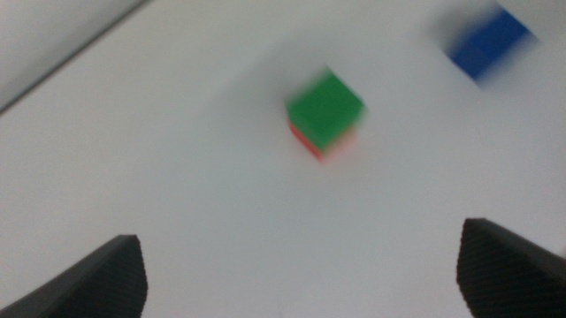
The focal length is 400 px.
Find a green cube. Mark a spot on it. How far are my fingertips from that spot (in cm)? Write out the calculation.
Where the fingertips would meet: at (299, 257), depth: about 11.9 cm
Green cube: at (326, 105), depth: about 33.9 cm
Ahead = object depth - fingertip depth = 33.9 - 11.9 = 22.0 cm
Right of the fingertips: about 3.0 cm
Down from the fingertips: about -7.6 cm
Distance = sqrt(ahead^2 + right^2 + down^2) = sqrt(22.0^2 + 3.0^2 + (-7.6)^2) = 23.5 cm
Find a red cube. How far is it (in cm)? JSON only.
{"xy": [317, 145], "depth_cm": 37.7}
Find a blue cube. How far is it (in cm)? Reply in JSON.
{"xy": [489, 43], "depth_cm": 39.1}
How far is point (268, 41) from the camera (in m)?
0.472
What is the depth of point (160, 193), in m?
0.437
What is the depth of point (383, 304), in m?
0.392
